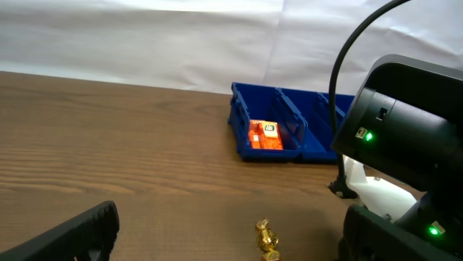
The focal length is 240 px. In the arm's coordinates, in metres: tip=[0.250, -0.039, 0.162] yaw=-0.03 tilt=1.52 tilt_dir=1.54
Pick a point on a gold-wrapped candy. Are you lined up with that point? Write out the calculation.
Gold-wrapped candy: at (268, 239)
Spot straight below the gripper: below the picture
Offset right in the picture: about 0.069 m
Offset up in the picture: about 0.109 m
Picture right, in the arm's axes = (cos(yaw), sin(yaw)) = (cos(-0.03), sin(-0.03)) = (1.000, -0.030)
Picture up, in the arm's axes = (-sin(yaw), cos(yaw)) = (0.030, 1.000)
Move = offset right * picture right + offset up * picture up = 0.069 * (1.000, -0.030) + 0.109 * (0.030, 1.000) = (0.072, 0.107) m
Goal = tip + move = (0.250, -0.039) + (0.072, 0.107) = (0.322, 0.068) m
Distance to move = sqrt(0.072^2 + 0.107^2) = 0.129 m
Lined up (within 0.02 m)? 0.129 >= 0.02, so no
